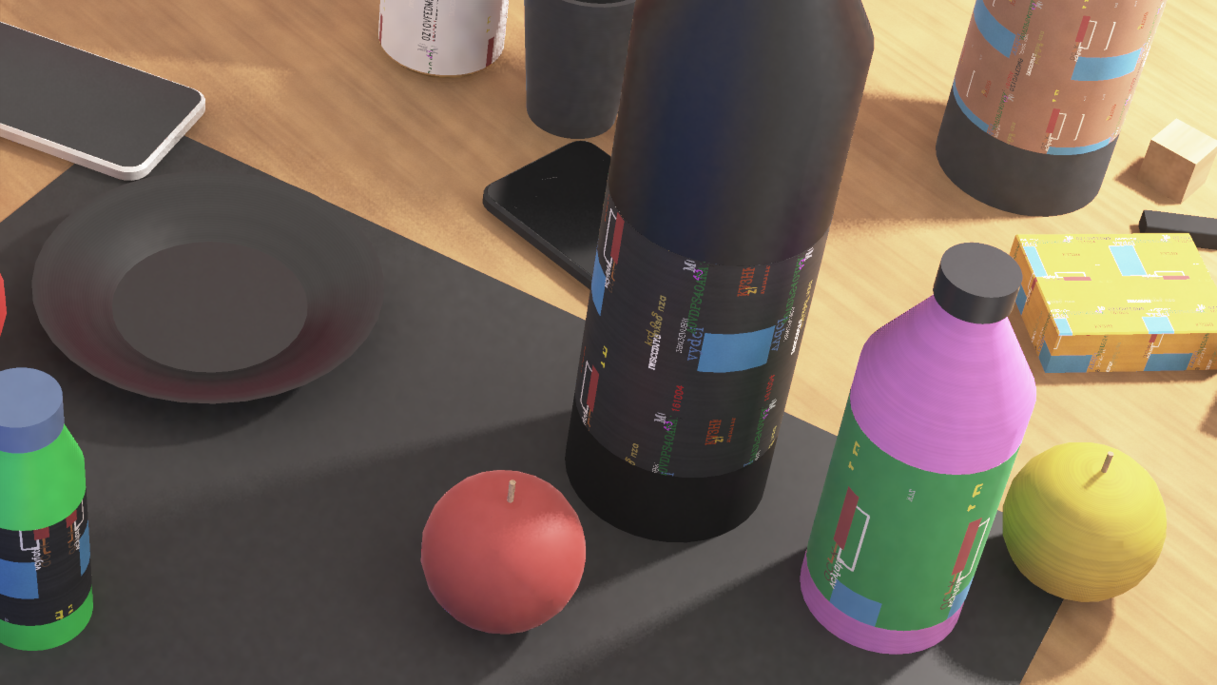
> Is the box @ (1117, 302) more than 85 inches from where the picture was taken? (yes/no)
No.
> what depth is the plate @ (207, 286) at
That's 39.1 inches.
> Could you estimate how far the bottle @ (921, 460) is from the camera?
Maybe 32.1 inches.
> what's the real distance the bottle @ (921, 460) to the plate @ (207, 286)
roughly 13.9 inches
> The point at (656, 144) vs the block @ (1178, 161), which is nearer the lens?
That would be the point at (656, 144).
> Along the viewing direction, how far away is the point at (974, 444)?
31.8 inches, roughly.
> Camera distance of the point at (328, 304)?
It's about 38.9 inches away.
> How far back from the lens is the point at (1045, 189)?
About 43.3 inches.
